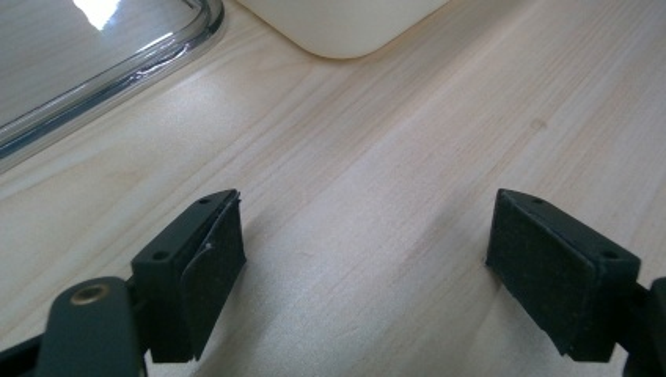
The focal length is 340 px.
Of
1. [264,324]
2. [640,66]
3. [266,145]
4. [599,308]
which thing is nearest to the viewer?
[599,308]

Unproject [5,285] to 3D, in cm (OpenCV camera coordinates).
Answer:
(-9.7, 2.8, 10.0)

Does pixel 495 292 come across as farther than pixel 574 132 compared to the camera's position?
No

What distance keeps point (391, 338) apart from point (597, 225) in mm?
77

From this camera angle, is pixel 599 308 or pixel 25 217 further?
pixel 25 217

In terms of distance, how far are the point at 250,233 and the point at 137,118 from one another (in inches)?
2.67

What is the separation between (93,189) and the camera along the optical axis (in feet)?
0.38

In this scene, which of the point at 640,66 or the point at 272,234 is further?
the point at 640,66

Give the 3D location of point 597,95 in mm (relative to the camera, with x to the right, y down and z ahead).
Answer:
(108, -38, 138)

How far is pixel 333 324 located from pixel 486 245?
0.05 m

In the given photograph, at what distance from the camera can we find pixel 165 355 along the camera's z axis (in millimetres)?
65

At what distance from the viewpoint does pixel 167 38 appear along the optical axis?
15.1 centimetres

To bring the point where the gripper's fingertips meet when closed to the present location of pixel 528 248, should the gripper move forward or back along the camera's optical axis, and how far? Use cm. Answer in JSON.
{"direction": "back", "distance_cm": 4.1}

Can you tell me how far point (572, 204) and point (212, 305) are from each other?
0.12 m

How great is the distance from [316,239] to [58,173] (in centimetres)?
9.4

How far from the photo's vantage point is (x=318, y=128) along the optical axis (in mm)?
129

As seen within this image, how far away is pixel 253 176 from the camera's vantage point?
0.12m

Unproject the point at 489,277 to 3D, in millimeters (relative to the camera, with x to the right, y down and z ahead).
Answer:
(47, 27, 102)

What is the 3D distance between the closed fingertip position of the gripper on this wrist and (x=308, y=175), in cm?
2.3

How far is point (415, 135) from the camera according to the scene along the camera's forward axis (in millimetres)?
127

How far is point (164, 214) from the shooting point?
112mm

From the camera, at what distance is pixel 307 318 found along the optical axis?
0.316ft

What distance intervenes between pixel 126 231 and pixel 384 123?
0.316ft

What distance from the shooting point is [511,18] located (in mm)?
162

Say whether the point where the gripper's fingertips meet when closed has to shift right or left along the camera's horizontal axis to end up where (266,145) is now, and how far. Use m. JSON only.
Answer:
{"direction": "left", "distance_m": 0.034}

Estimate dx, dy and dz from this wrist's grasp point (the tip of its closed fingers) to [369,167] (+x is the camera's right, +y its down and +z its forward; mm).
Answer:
(3, -15, 7)

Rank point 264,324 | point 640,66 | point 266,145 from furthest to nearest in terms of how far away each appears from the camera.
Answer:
point 640,66 → point 266,145 → point 264,324
